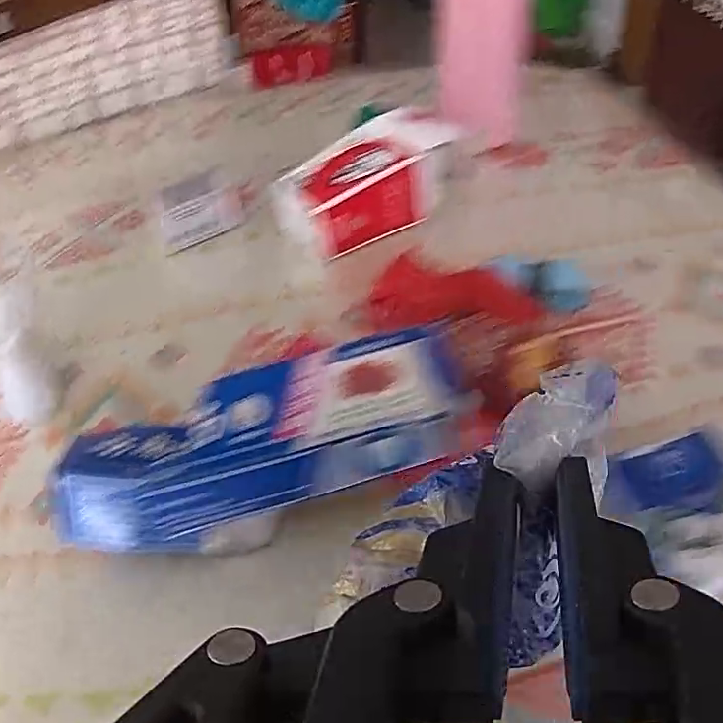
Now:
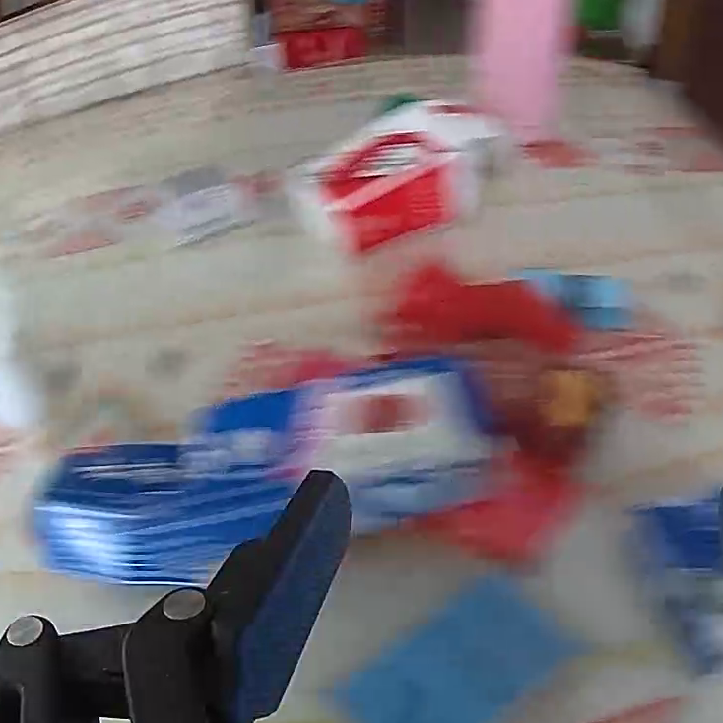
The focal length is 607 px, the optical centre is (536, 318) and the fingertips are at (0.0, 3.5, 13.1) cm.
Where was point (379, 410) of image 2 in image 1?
[360, 376]
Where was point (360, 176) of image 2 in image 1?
[336, 182]
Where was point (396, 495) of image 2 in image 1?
[375, 447]
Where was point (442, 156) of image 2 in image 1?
[413, 159]
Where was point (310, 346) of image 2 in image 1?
[296, 331]
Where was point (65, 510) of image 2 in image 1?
[82, 481]
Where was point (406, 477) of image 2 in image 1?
[384, 430]
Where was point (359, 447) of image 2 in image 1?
[342, 408]
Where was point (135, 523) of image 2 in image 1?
[145, 488]
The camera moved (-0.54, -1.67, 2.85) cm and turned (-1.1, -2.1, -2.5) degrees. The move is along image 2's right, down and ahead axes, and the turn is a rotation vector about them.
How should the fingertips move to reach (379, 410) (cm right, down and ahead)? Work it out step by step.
In image 1: (360, 376)
Lens distortion: small
With the camera's turn undone = (360, 376) rotated by (1.1, 2.1, 2.5) degrees = (382, 357)
Disparity in y = 357 - 410 = -53 px
Pixels from centre = 357 - 318 = 39 px
Depth = (focal length · move down - pixels from centre · move ahead) / disparity = (607 · (-1.67) - 39 · 2.85) / (-53) = (-1013.69 - 111.15) / (-53) = -1124.84 / (-53) = 21.2 cm
Right of the camera ≈ -5.6 cm
Down from the camera ≈ 3.3 cm
From the fingertips = (right, down, depth) - fingertips = (-5.6, 3.3, 21.2) - (0.0, 3.5, 13.1) = (-5.6, -0.2, 8.1) cm
Is that point where the fingertips would close? no
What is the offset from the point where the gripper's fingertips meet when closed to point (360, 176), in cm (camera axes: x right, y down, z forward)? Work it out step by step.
In image 1: (336, 182)
Lens distortion: too large to triangulate
Depth ≈ 33.0 cm
Right of the camera ≈ -10.1 cm
Down from the camera ≈ -8.1 cm
From the fingertips = (right, down, depth) - fingertips = (-10.1, -8.1, 33.0) - (0.0, 3.5, 13.1) = (-10.1, -11.6, 19.9) cm
Is that point where the fingertips would close? no
